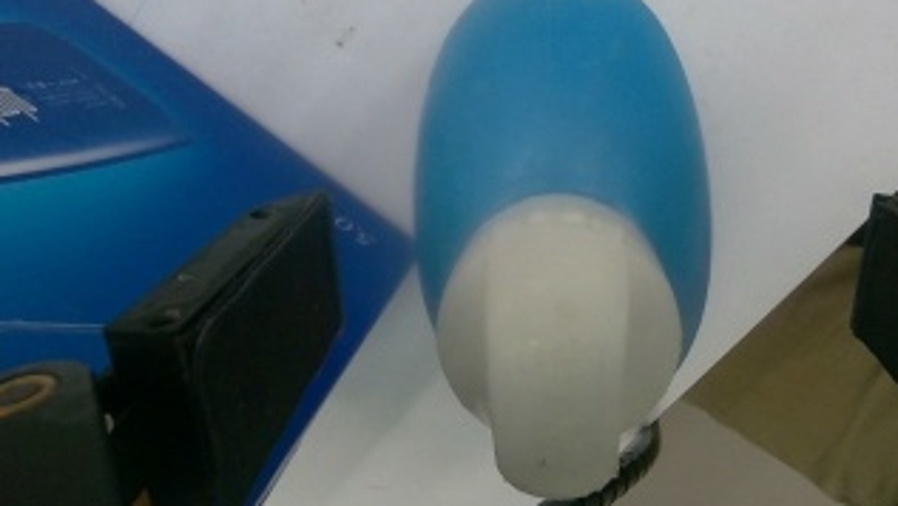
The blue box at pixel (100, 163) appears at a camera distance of 17.9 cm.
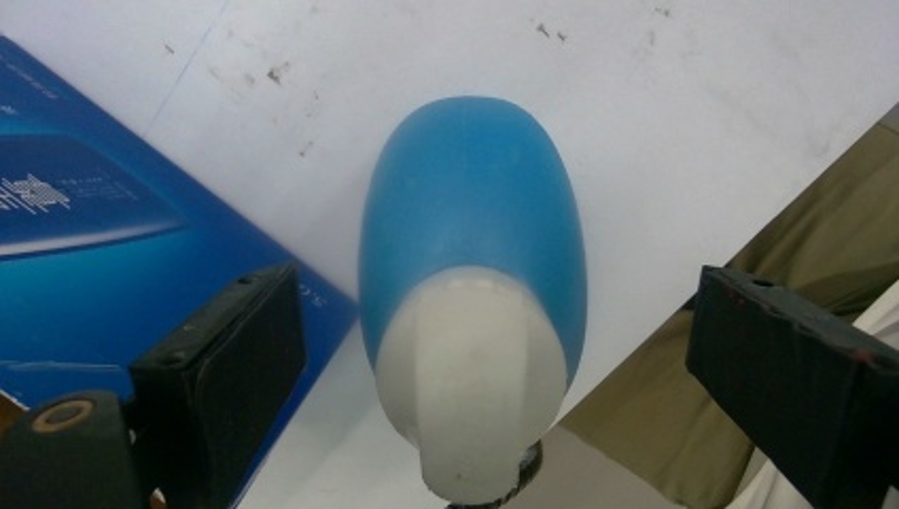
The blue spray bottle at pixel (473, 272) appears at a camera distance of 7.9 cm.
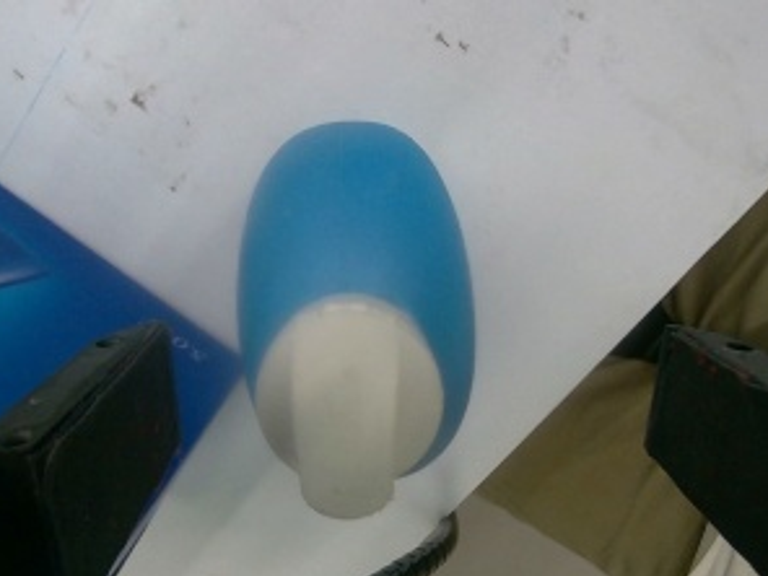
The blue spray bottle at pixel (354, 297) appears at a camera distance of 9.9 cm.
